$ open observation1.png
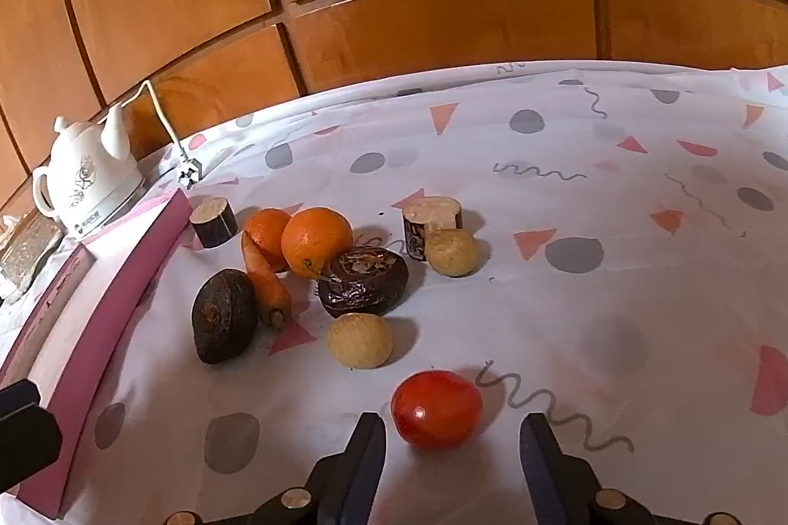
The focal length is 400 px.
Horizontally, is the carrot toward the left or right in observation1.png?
left
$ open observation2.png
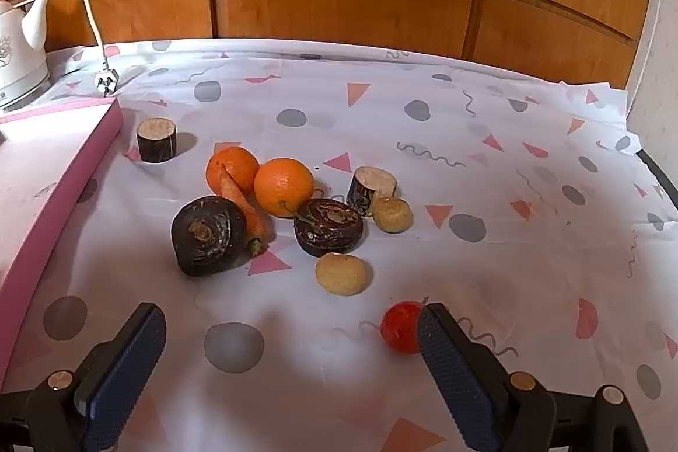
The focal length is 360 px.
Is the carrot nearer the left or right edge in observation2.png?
left
